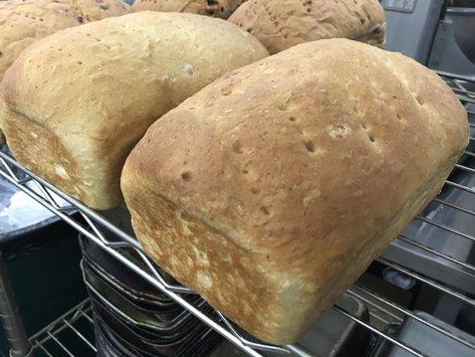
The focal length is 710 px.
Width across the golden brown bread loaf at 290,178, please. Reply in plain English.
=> About 15 cm across.
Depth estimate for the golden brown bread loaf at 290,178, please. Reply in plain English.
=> That's 42 cm.
